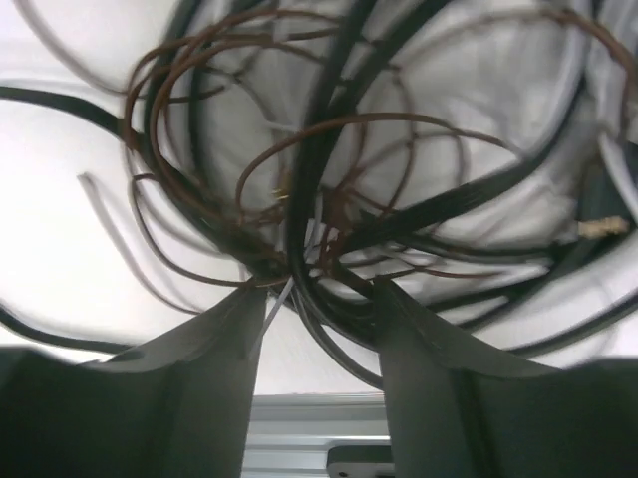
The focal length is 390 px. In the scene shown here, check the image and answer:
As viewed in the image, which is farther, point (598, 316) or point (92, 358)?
point (92, 358)

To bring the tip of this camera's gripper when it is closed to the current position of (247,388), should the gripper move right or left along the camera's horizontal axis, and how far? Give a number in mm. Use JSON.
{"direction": "left", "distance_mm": 21}

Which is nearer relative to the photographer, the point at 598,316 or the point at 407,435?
the point at 407,435

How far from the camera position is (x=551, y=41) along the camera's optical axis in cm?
11.3

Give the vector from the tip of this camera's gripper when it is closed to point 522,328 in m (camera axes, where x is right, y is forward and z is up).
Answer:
(0.091, 0.022, -0.023)

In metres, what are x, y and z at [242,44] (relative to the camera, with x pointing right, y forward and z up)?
(-0.024, 0.116, 0.058)

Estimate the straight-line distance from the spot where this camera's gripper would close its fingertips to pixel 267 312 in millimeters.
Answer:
43

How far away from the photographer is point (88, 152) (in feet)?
0.491

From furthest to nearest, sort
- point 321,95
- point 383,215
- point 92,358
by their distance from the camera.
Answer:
point 92,358, point 383,215, point 321,95

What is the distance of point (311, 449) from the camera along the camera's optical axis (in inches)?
9.55

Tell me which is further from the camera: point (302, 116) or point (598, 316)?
point (598, 316)

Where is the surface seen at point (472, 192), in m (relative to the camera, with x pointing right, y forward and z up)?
(0.052, 0.134, 0.016)

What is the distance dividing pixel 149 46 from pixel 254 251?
0.076m

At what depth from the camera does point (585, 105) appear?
4.69 inches

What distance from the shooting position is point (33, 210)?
0.552 ft

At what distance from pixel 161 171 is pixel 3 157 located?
0.077 meters

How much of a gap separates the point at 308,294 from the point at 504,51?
0.330 feet

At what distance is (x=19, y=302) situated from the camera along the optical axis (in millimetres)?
203

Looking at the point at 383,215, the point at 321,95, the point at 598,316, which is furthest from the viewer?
the point at 598,316

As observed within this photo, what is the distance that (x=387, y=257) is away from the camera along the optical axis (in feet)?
0.482

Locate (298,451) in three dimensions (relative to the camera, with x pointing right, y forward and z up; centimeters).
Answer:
(-1.5, 24.6, -13.7)

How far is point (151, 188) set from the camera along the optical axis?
0.154 m

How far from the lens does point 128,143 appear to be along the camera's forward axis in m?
0.142

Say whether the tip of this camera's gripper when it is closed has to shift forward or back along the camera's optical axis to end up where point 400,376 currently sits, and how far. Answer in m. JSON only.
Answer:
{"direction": "back", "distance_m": 0.049}

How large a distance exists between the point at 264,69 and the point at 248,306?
0.073m

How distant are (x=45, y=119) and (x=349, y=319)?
0.138 meters

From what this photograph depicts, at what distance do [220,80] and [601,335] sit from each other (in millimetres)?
187
